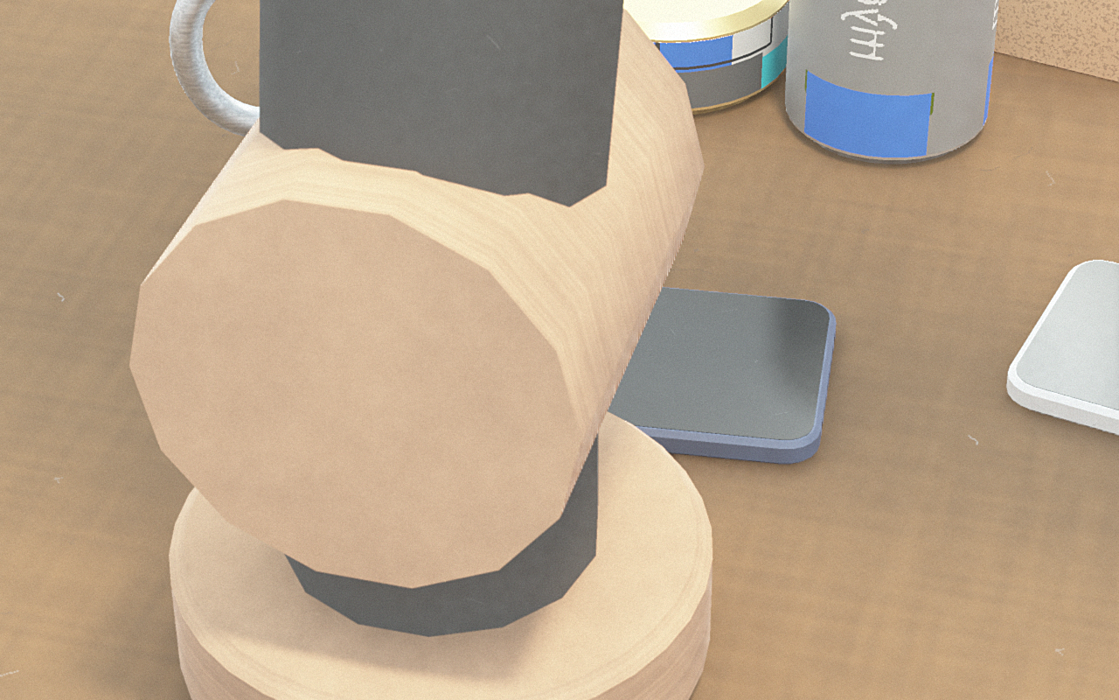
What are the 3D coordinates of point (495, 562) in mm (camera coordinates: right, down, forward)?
(-14, 47, 624)

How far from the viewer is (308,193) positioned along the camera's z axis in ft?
1.91

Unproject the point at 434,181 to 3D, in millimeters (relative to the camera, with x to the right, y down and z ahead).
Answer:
(-26, -35, 590)

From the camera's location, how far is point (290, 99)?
59.7 cm

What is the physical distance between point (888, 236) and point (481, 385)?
0.976 feet

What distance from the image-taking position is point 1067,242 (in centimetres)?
86.3

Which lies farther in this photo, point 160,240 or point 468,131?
point 160,240

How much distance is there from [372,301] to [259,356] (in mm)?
33

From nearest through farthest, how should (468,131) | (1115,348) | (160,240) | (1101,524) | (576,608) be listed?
(468,131)
(576,608)
(1101,524)
(1115,348)
(160,240)

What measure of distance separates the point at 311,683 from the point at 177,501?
4.88 inches

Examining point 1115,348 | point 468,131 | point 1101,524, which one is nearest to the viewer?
point 468,131

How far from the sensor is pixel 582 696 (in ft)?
2.15

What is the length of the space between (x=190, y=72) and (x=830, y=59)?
0.654 ft

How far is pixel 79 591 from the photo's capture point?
2.411 feet

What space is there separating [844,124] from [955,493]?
168mm

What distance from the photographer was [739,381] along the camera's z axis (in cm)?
79.3

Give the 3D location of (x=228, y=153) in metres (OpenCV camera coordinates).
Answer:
(-0.107, -0.063, 0.906)

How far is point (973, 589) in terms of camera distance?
2.407 ft

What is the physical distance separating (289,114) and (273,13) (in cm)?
2.2

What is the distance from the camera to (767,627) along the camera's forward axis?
0.72 metres

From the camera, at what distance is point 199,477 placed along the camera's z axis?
63.5 centimetres

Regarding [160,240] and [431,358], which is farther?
[160,240]

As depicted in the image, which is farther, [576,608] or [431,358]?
[576,608]
